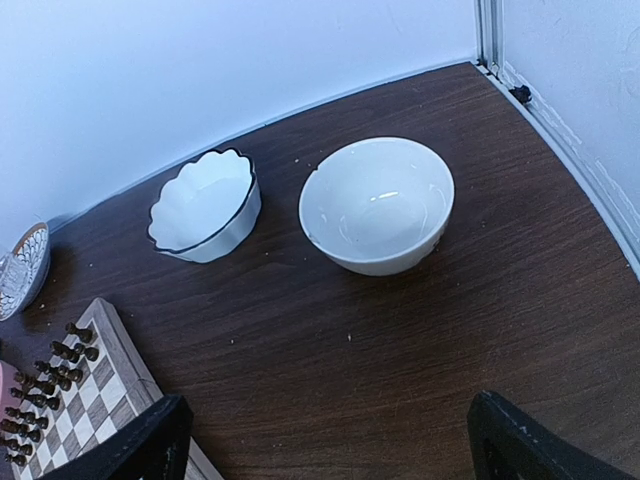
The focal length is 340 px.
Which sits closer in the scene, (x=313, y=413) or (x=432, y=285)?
(x=313, y=413)

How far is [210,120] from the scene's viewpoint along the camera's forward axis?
0.463 meters

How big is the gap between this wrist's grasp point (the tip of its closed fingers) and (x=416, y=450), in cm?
15.2

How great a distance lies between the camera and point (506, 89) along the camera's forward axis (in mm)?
381

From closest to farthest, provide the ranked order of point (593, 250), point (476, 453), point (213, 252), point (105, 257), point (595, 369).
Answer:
point (476, 453)
point (595, 369)
point (593, 250)
point (213, 252)
point (105, 257)

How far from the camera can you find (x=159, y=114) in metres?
0.437

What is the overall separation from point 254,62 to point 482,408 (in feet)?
1.480

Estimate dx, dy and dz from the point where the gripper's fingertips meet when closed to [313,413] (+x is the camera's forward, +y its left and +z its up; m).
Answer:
(0.140, 0.010, -0.078)

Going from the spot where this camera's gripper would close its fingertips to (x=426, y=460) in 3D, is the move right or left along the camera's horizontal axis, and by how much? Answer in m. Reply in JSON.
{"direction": "right", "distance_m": 0.068}

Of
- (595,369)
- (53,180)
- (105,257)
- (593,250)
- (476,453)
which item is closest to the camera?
(476,453)

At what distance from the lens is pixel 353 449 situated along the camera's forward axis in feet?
0.687

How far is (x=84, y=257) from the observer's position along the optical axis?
1.439ft

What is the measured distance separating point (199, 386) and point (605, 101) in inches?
18.51

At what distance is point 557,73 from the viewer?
0.970 feet

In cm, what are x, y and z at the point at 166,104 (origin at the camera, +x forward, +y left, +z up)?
(42.7, 22.7, 19.1)

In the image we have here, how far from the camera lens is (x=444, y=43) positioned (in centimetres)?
41.3

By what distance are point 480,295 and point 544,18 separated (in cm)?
32.1

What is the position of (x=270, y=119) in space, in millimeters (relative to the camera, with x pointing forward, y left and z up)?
(479, 80, 174)

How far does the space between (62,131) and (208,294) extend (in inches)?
15.13

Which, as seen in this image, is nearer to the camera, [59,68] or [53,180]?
[59,68]

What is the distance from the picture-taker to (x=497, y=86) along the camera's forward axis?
14.49 inches

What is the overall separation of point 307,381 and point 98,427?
221 mm

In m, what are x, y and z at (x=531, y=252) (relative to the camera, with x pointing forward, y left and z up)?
(0.246, -0.172, -0.013)

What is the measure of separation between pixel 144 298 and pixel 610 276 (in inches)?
18.30

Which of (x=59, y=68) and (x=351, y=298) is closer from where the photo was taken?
(x=351, y=298)

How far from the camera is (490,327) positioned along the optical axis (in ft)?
0.745

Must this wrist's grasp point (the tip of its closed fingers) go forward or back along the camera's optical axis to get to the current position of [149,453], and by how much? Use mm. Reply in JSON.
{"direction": "back", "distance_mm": 21}
